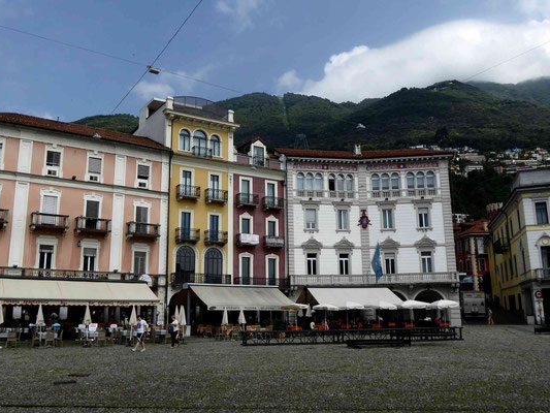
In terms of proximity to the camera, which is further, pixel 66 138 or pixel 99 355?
pixel 66 138

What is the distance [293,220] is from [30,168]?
18.6 m

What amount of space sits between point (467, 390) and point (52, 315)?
23.7 metres

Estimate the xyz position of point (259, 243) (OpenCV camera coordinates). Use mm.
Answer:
(-1128, 2648, 38328)

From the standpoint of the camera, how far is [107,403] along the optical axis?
374 inches

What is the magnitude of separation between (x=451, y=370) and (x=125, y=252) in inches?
920

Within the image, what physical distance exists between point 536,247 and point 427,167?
9.92 m

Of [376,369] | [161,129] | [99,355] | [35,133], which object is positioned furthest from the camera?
[161,129]

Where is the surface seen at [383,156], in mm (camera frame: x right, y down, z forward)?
(8438, -3906, 41689)

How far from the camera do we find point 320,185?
1620 inches

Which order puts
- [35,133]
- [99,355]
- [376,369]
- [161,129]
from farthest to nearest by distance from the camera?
[161,129]
[35,133]
[99,355]
[376,369]

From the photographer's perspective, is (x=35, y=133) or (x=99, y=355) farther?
(x=35, y=133)

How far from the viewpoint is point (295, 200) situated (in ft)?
132

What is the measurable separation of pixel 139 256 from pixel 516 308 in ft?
113

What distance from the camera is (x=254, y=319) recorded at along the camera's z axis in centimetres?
3782

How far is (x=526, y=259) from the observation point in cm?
4172

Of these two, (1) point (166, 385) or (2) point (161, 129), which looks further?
(2) point (161, 129)

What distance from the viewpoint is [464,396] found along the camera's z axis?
1019 cm

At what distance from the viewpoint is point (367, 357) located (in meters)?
17.7

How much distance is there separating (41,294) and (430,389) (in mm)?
21536

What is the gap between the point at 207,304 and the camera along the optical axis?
30.9 meters

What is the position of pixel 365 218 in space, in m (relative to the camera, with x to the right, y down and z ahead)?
(6.89, 0.90, 40.60)

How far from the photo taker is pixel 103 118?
6642cm
